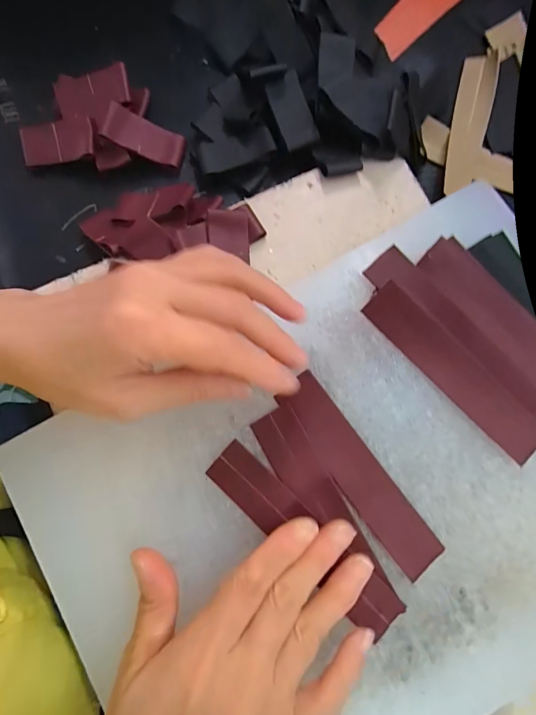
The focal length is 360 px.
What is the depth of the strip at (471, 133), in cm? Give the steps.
Edges: (485, 54), (455, 191)
True size ~ 11.4 cm
Size in the image = sqrt((485 - 455)**2 + (191 - 54)**2) = 140 px
Depth = focal length * true size / size in the image = 360 * 11.4 / 140 = 29.3 cm
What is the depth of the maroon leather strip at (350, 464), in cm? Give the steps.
Edges: (297, 391), (429, 566)
True size ~ 12.4 cm
Size in the image = sqrt((429 - 297)**2 + (566 - 391)**2) = 219 px
Depth = focal length * true size / size in the image = 360 * 12.4 / 219 = 20.4 cm
